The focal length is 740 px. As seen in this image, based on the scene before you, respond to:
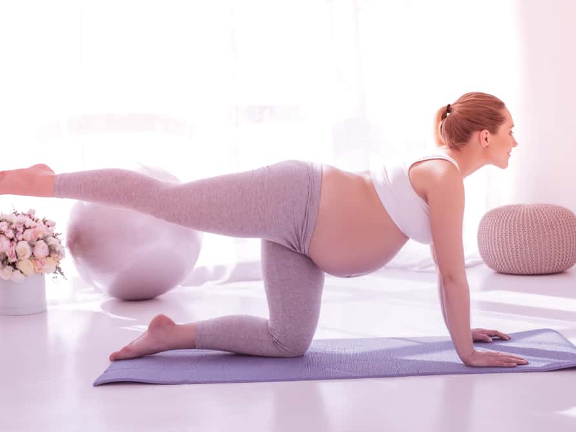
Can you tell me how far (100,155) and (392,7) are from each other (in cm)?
176

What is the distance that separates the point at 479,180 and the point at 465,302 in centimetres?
244

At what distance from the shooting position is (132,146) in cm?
368

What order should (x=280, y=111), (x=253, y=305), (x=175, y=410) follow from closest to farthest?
1. (x=175, y=410)
2. (x=253, y=305)
3. (x=280, y=111)

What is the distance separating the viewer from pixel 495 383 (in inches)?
74.4

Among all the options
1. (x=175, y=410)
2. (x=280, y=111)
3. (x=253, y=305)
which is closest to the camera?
(x=175, y=410)

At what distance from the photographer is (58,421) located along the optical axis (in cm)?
174

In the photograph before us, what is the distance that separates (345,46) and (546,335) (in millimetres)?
2118

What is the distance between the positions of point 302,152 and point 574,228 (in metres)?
1.43

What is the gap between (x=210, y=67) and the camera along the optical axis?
3770mm

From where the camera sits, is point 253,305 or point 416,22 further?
point 416,22

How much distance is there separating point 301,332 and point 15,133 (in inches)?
80.8

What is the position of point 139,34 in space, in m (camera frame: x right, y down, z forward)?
(-0.73, -0.89, 3.67)

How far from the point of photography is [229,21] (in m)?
3.80

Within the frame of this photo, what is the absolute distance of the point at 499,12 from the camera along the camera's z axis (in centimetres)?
421

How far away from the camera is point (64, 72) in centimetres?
356

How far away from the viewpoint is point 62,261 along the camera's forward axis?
3.65 metres

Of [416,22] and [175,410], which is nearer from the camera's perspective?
[175,410]

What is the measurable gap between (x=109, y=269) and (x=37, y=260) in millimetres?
287

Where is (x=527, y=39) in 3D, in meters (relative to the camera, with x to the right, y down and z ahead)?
(1.37, -1.01, 4.23)

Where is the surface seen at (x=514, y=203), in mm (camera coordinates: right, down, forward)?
(1312, -75, 4280)

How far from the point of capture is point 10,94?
3.51 m
